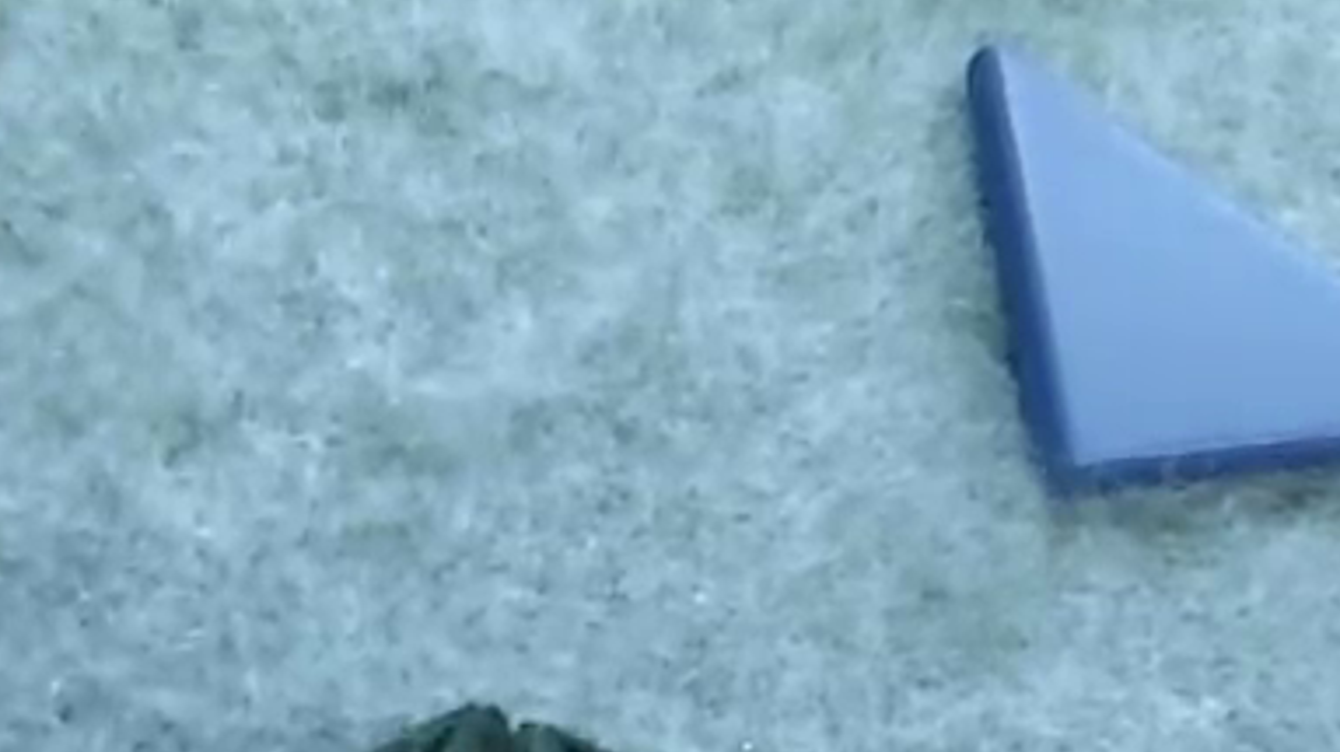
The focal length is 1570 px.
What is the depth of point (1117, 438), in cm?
15.1
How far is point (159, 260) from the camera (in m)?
0.157
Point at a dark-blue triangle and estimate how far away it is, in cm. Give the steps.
Location: (1166, 302)
Edge pixels: (1079, 495), (1261, 225)
Span in the image = sqrt((1261 - 1079)**2 + (495 - 225)**2) = 326 px
Actual span ~ 3.3 cm
Depth = focal length * actual span / span in the image = 1570 * 3.3 / 326 = 15.9 cm
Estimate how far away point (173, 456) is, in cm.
15.2
